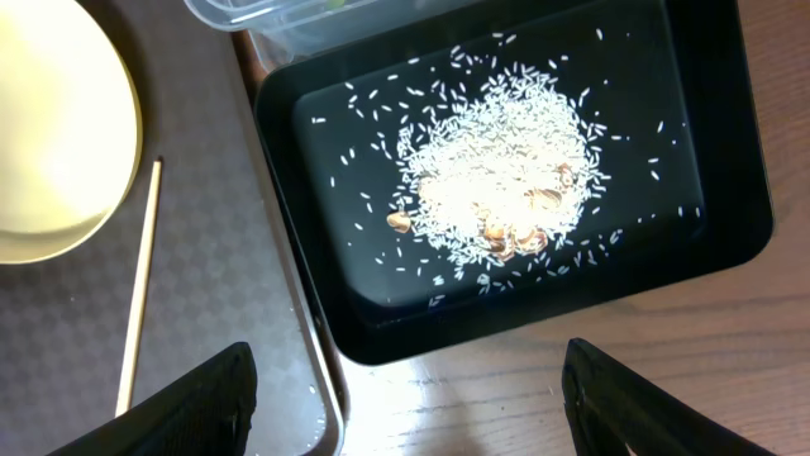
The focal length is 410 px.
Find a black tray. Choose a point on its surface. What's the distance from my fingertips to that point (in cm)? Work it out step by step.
Where the fingertips would meet: at (400, 377), depth ~ 9.5 cm
Black tray: at (662, 69), depth ~ 26.3 cm
Forward = object depth - fingertip depth = 26.3 - 9.5 = 16.8 cm
Right of the fingertips ~ 16.9 cm
Down from the fingertips ~ -13.6 cm
Distance = sqrt(forward**2 + right**2 + down**2) = sqrt(16.8**2 + 16.9**2 + (-13.6)**2) = 27.4 cm
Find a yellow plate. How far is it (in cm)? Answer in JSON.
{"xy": [68, 99], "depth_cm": 26.9}
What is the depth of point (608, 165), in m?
0.27
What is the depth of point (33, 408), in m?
0.31
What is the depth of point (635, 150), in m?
0.27
